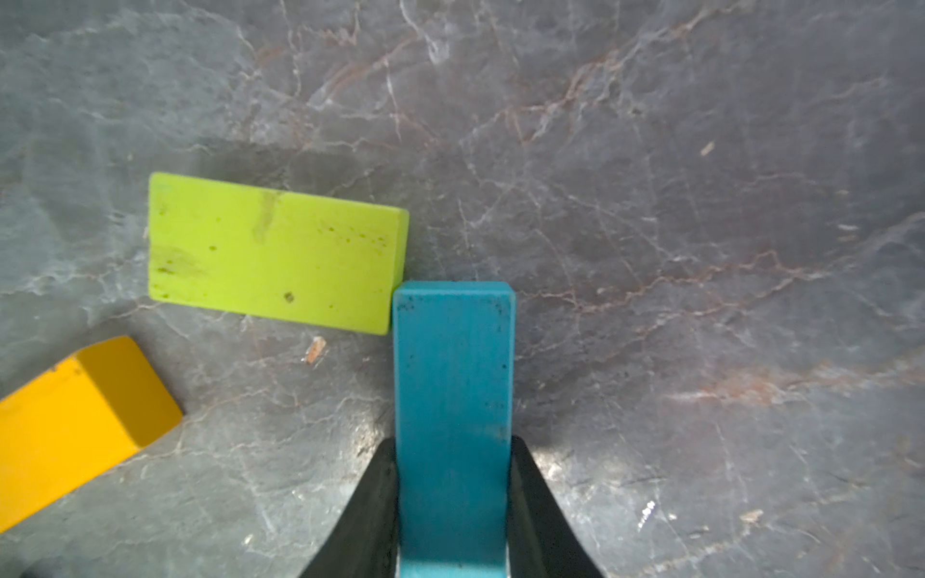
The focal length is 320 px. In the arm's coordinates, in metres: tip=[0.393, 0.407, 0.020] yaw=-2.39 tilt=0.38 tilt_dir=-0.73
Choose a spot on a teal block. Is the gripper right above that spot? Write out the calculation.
Teal block: pixel (453, 400)
Going straight down, the gripper lands at: (456, 464)
Offset right in the picture ≈ 0.000 m
Offset up in the picture ≈ 0.025 m
Picture right, in the arm's axes = (cos(yaw), sin(yaw)) = (cos(-2.39), sin(-2.39)) = (-0.731, -0.683)
Picture up, in the arm's axes = (-sin(yaw), cos(yaw)) = (0.683, -0.731)
Move = offset right × picture right + offset up × picture up = 0.000 × (-0.731, -0.683) + 0.025 × (0.683, -0.731) = (0.017, -0.018) m
Target = tip + move = (0.393, 0.407) + (0.017, -0.018) = (0.410, 0.389) m
Distance to move = √(0.017² + (-0.018)²) = 0.025 m
Lined up (within 0.02 m)? 0.025 ≥ 0.02, so no
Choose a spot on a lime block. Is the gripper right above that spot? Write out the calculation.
Lime block: pixel (272, 253)
Going straight down, the gripper lands at: (456, 464)
Offset right in the picture ≈ -0.045 m
Offset up in the picture ≈ 0.057 m
Picture right, in the arm's axes = (cos(yaw), sin(yaw)) = (cos(-2.39), sin(-2.39)) = (-0.731, -0.683)
Picture up, in the arm's axes = (-sin(yaw), cos(yaw)) = (0.683, -0.731)
Move = offset right × picture right + offset up × picture up = -0.045 × (-0.731, -0.683) + 0.057 × (0.683, -0.731) = (0.072, -0.011) m
Target = tip + move = (0.393, 0.407) + (0.072, -0.011) = (0.465, 0.396) m
Distance to move = √(0.072² + (-0.011)²) = 0.073 m
Lined up (within 0.02 m)? 0.073 ≥ 0.02, so no
